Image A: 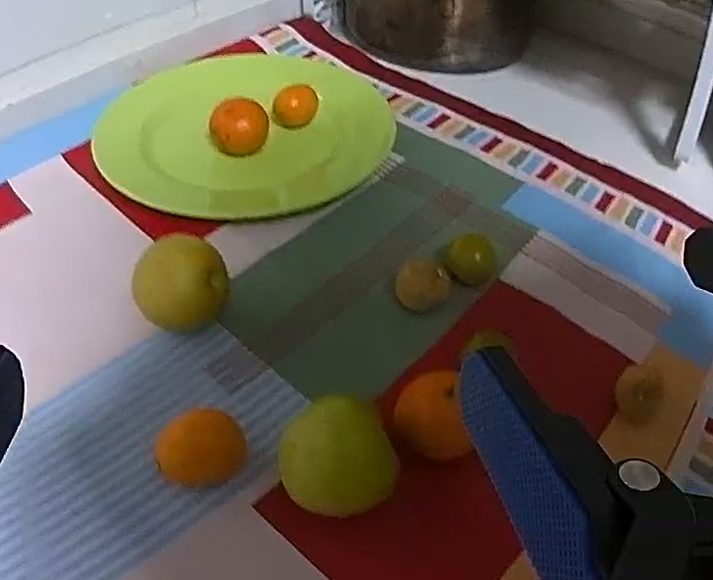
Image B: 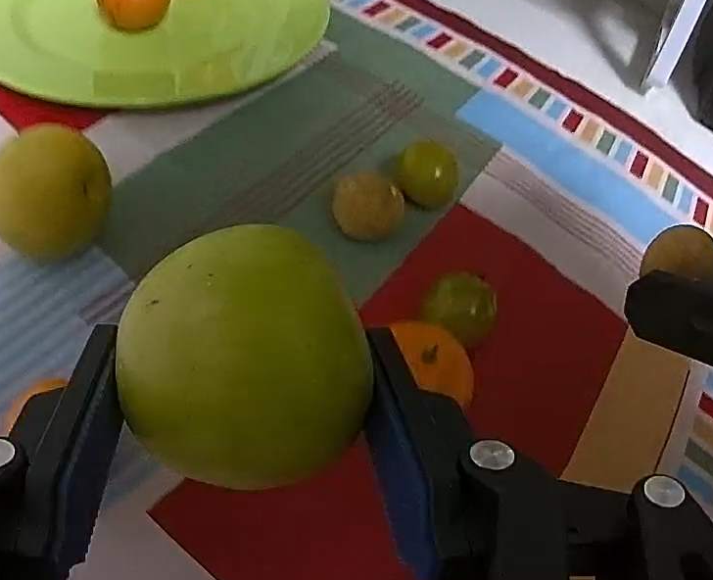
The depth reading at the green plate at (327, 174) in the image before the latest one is 15 inches.
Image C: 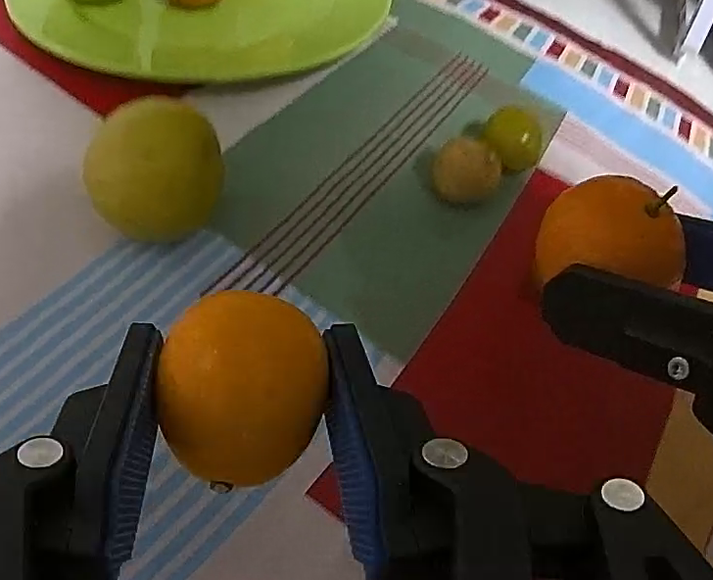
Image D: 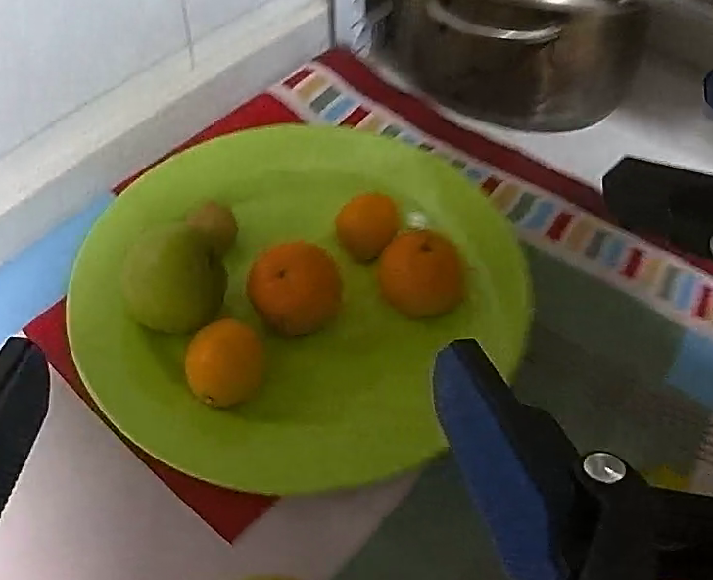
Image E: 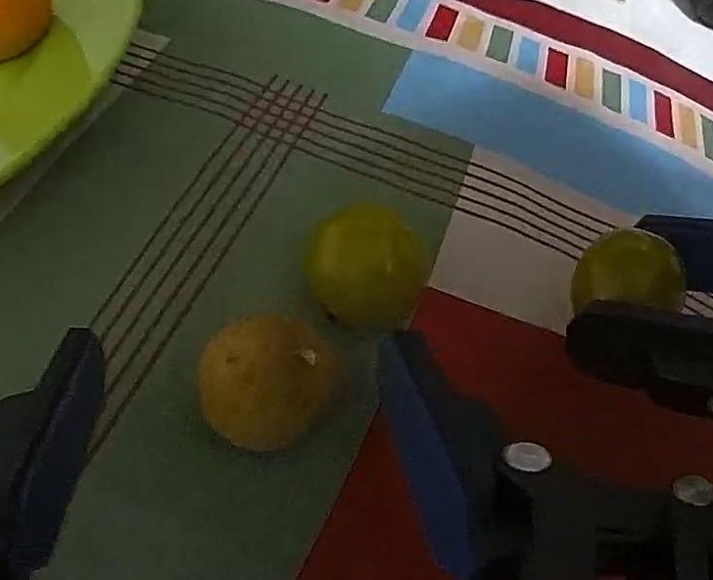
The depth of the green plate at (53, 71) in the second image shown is 10 inches.
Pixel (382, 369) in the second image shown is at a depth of 4 inches.
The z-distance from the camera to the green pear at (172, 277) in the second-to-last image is 10 inches.
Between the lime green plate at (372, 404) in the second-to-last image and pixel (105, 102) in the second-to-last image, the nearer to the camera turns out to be the lime green plate at (372, 404) in the second-to-last image.
